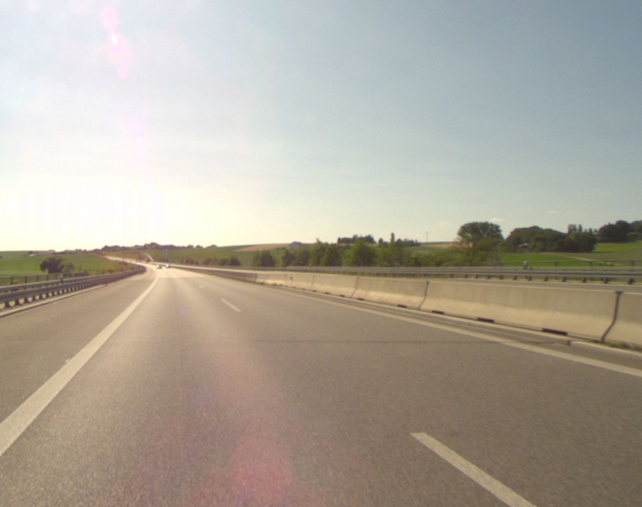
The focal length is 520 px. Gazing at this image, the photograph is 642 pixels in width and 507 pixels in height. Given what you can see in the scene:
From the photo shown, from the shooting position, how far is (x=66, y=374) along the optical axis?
7.27 metres

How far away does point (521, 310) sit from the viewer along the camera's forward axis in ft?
38.5

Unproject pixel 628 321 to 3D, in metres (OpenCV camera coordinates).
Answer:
(4.37, 1.05, 9.44)

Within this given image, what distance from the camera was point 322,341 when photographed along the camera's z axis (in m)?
10.9

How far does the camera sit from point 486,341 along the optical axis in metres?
11.1

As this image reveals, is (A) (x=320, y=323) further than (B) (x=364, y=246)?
No

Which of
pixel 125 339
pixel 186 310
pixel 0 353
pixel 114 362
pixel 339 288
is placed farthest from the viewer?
pixel 339 288

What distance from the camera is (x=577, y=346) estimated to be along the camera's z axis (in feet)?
33.0

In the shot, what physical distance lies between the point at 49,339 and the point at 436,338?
27.3ft

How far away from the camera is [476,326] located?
12.9 m

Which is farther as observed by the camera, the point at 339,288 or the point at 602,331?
the point at 339,288

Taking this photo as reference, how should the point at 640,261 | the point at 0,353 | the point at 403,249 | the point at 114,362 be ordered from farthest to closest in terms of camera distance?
the point at 403,249
the point at 640,261
the point at 0,353
the point at 114,362

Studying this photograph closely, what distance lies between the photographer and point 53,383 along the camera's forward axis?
6620 mm

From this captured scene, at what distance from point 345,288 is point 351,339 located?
34.8ft

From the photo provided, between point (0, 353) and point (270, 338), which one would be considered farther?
point (270, 338)

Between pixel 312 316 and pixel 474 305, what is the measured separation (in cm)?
462

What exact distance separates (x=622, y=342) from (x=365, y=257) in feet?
214

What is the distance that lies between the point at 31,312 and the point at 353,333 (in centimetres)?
1288

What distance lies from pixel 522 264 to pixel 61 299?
28656 mm

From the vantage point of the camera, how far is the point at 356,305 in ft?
62.6

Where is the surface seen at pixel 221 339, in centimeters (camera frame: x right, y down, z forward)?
(-219, 187, 1103)

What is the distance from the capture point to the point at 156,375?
7.36 meters

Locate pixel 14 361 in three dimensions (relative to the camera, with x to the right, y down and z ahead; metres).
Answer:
(-5.44, 1.93, 8.15)
